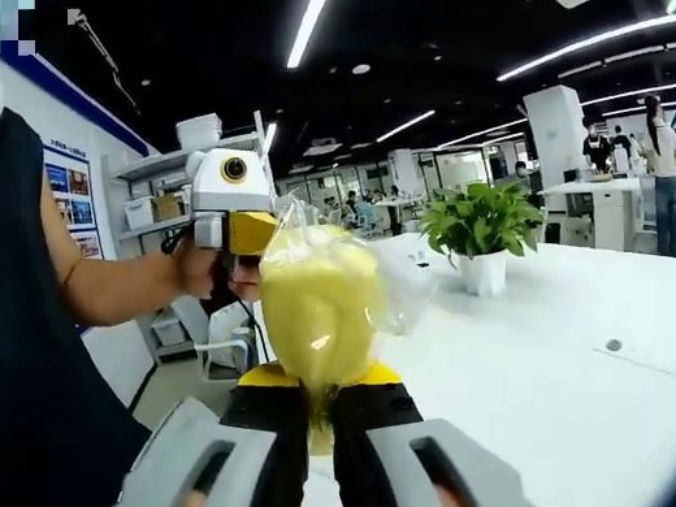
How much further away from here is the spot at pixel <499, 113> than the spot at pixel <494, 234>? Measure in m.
3.886 metres.

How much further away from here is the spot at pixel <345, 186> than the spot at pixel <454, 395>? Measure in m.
5.401 metres.

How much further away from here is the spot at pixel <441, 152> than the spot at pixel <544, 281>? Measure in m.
4.719 metres.

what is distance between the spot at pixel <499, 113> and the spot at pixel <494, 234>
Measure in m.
5.713 metres.

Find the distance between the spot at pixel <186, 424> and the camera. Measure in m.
0.247 metres.

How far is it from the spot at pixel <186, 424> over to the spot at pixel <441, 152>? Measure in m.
6.180 metres.

